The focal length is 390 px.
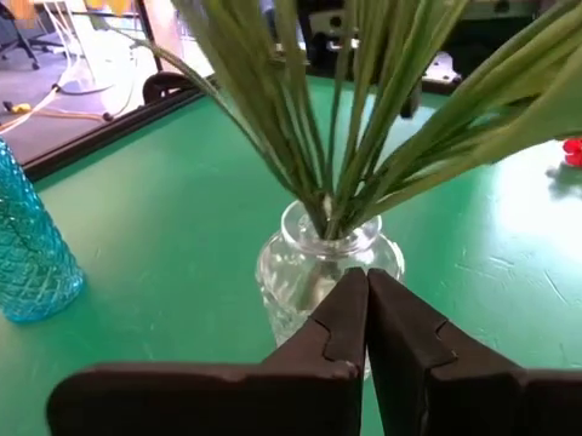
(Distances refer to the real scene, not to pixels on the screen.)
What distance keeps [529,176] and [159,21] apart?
1.990 metres

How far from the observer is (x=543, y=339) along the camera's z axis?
0.234 meters

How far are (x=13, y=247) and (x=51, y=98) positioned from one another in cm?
331.3

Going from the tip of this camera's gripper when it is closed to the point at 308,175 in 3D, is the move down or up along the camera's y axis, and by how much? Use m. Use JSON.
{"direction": "up", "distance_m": 0.033}

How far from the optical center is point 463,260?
293 millimetres

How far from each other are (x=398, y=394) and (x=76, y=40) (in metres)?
4.248

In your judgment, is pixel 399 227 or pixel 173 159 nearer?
pixel 399 227

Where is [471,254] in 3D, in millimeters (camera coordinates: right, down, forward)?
(141, 29, 297)

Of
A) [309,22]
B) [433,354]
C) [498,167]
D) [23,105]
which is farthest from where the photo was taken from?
[23,105]

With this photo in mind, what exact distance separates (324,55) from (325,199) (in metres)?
0.126

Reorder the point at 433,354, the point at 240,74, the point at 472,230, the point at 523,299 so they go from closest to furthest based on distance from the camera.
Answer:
the point at 433,354, the point at 240,74, the point at 523,299, the point at 472,230

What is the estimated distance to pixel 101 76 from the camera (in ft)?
10.838

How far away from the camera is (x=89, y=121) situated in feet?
8.708

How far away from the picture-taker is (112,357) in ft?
0.823

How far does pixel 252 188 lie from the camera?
39.4cm

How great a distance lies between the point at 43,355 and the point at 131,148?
0.282 meters

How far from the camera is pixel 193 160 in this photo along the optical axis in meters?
0.446

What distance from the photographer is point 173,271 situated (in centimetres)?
30.8

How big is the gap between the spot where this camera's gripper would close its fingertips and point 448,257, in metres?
0.215

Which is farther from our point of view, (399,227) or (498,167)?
(498,167)

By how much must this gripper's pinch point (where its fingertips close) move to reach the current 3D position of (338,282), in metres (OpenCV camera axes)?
(-0.006, -0.005, -0.014)

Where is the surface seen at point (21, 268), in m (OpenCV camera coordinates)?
(-0.169, 0.032, 0.256)

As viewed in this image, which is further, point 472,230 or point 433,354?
point 472,230

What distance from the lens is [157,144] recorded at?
48.5 centimetres

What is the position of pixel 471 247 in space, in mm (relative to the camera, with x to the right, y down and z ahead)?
(144, 24, 303)

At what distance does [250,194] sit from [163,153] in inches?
5.61

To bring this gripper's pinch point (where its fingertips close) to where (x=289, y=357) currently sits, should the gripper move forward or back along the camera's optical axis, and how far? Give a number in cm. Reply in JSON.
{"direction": "back", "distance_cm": 4.7}
